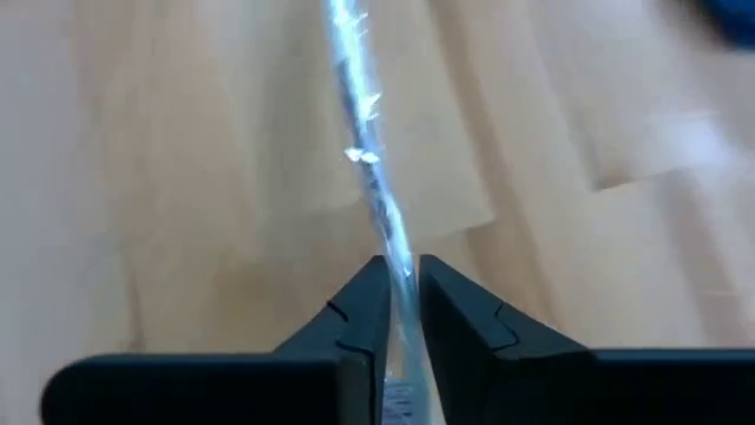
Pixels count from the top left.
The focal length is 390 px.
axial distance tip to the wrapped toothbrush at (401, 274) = 1.0 cm
